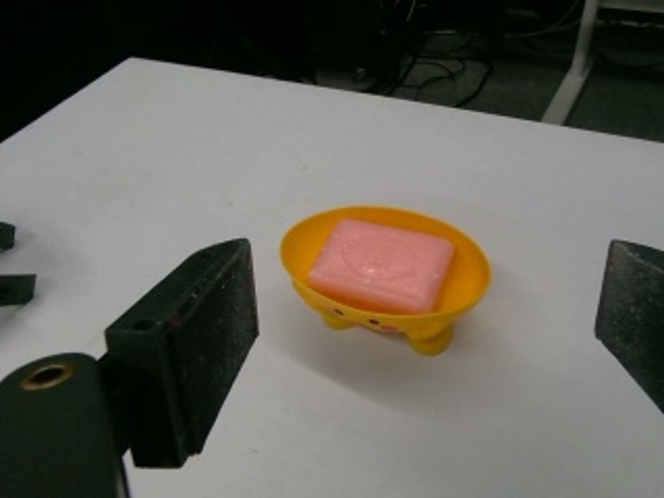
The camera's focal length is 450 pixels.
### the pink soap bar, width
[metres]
The estimated width of the pink soap bar is 0.070 metres.

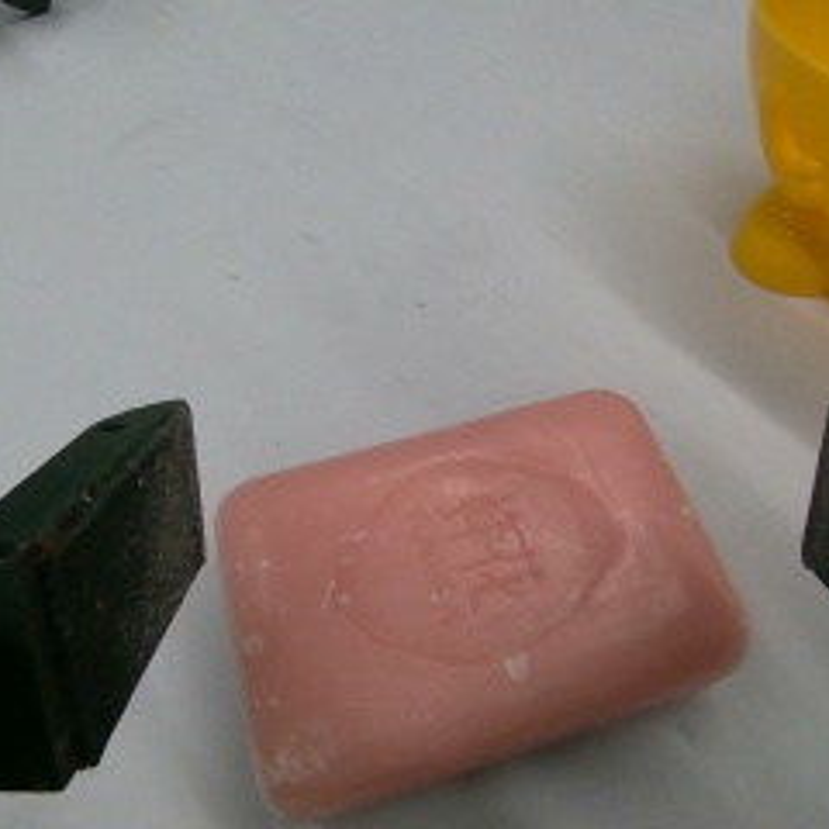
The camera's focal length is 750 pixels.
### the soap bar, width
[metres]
The estimated width of the soap bar is 0.051 metres.

